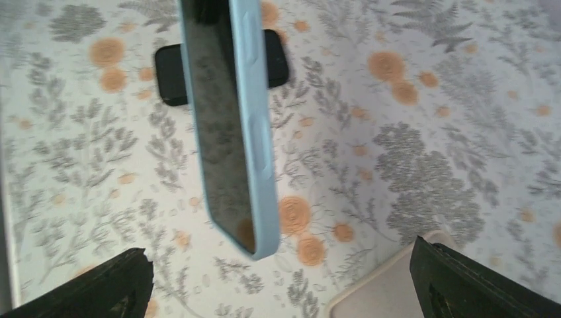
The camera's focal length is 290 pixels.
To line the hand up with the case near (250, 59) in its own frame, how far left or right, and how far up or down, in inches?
Go 0.6 in left and 2.4 in up.
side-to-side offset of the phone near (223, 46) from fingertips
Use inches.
About 1.1 in left.
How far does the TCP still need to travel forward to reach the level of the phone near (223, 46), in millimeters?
51 mm or so.
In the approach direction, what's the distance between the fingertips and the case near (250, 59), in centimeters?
That'd be 4.1 cm.
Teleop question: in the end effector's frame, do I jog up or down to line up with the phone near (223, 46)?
Move up.
